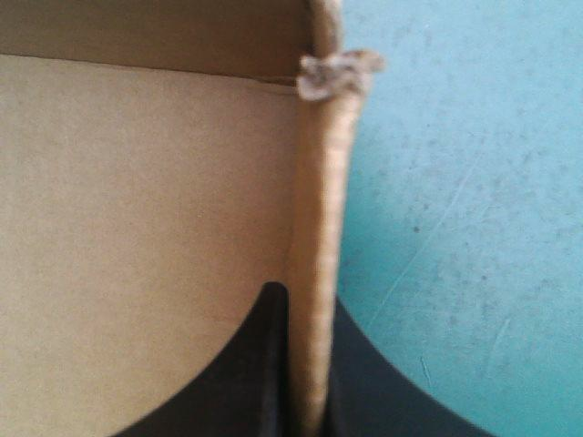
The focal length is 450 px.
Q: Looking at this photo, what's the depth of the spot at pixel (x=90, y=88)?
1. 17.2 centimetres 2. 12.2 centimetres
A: 1
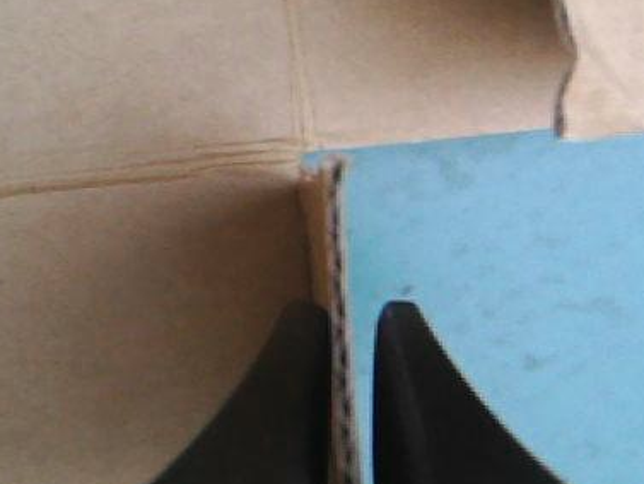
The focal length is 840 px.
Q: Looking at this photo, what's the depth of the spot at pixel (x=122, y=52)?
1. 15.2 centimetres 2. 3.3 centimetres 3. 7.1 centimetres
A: 1
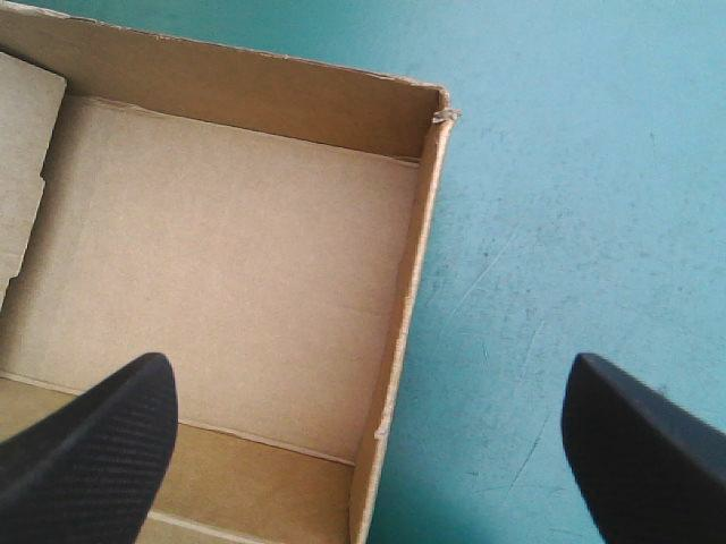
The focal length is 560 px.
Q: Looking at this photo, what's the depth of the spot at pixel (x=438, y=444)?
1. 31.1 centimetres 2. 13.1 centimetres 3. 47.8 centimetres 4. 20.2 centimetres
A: 1
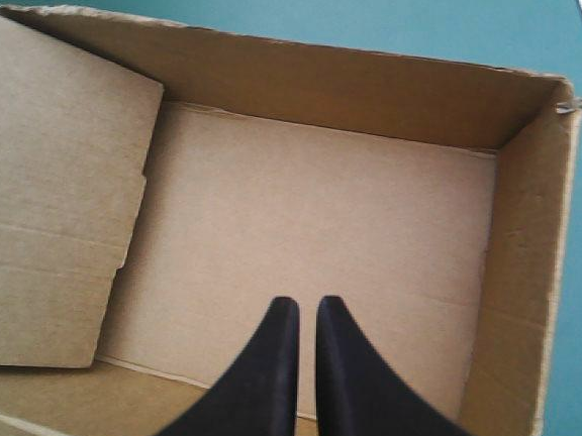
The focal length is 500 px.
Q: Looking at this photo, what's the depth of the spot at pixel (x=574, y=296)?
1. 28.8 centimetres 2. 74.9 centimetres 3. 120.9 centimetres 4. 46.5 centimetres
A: 1
